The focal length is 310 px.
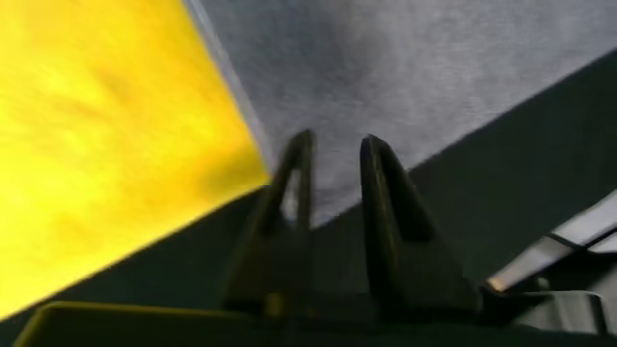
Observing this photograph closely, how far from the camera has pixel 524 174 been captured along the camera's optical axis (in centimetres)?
22.8

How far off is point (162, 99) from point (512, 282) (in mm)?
412

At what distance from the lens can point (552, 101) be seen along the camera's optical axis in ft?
0.709

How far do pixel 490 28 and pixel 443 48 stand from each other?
0.033 metres

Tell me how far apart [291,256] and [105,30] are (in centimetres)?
10.3

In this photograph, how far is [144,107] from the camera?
0.399 feet

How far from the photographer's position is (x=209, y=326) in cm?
5.4

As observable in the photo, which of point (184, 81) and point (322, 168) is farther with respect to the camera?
point (322, 168)

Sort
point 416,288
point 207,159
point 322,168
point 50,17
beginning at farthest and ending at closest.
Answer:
point 322,168 > point 207,159 > point 50,17 > point 416,288

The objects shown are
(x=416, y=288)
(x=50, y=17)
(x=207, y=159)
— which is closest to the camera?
(x=416, y=288)

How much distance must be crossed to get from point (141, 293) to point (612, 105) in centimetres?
35.4

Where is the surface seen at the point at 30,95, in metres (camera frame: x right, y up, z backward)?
(-0.094, 0.026, -0.107)

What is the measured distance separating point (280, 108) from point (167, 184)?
6.1 cm

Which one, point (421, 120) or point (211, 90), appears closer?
point (211, 90)

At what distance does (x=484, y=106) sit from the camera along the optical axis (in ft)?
0.647

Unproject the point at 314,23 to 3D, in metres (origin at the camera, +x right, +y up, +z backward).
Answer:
(0.006, 0.068, -0.142)

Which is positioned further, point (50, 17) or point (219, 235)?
point (219, 235)

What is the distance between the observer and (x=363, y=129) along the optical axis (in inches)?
6.62

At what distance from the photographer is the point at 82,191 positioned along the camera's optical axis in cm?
12.1

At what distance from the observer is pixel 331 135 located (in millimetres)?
162

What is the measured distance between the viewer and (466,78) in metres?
0.185

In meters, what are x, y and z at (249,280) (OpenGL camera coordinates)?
(-0.013, -0.026, -0.076)

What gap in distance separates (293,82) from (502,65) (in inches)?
5.43
